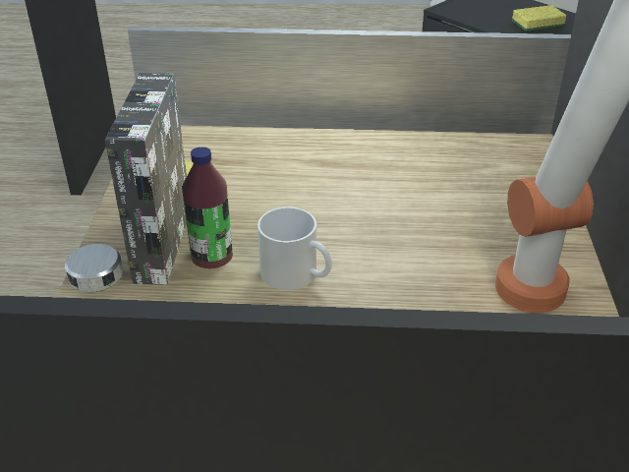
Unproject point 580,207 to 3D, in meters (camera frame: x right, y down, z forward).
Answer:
(0.364, -0.038, 1.068)

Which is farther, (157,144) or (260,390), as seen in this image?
(157,144)

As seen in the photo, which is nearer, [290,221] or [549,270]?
[549,270]

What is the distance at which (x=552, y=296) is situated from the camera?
3.750ft

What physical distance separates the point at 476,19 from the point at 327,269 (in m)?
1.069

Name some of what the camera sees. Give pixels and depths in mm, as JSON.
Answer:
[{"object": "mug", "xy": [290, 257], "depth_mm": 1165}, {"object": "can", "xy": [93, 267], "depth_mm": 1194}]

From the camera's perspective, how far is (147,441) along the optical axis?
0.688 m

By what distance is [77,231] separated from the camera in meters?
2.388

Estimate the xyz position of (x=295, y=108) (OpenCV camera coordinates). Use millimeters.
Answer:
(-41, -269, 1649)

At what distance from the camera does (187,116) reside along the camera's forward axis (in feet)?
5.496

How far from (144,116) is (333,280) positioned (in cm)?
37.9

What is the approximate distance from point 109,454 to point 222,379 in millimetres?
154

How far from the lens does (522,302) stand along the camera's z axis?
1152 mm

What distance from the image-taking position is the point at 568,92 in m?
1.467

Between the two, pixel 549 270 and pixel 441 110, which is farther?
pixel 441 110

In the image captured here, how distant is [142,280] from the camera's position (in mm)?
1212

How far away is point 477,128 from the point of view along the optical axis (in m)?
1.654

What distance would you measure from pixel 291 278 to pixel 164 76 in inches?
14.58
